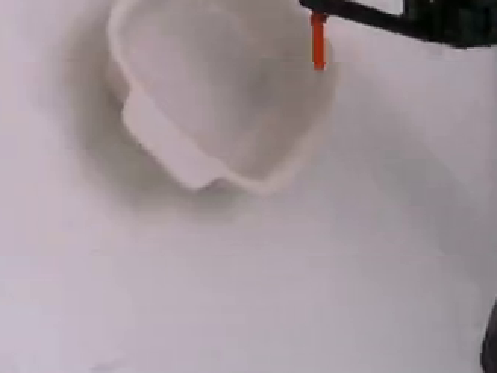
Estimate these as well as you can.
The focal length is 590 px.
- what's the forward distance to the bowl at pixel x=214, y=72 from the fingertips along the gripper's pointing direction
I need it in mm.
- 314 millimetres
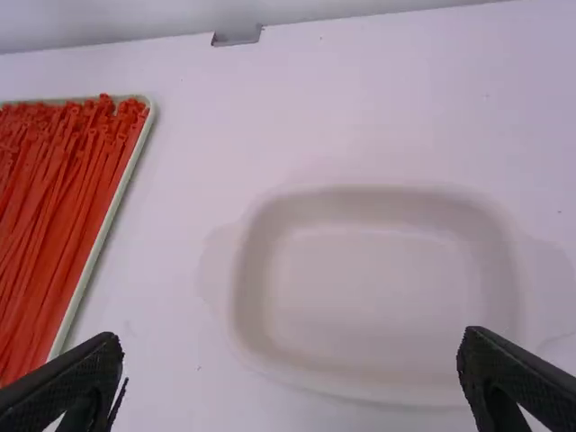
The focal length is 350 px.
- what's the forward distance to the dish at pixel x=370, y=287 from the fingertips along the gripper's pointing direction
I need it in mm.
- 145 millimetres
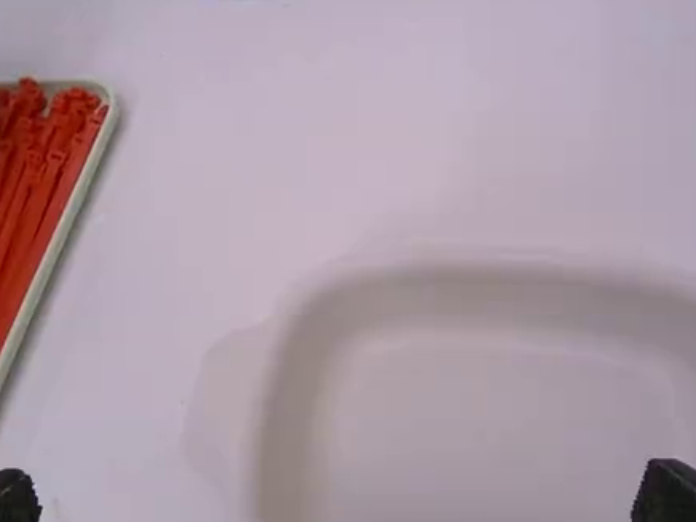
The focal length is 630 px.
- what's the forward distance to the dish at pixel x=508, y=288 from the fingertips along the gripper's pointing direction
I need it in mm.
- 163 millimetres
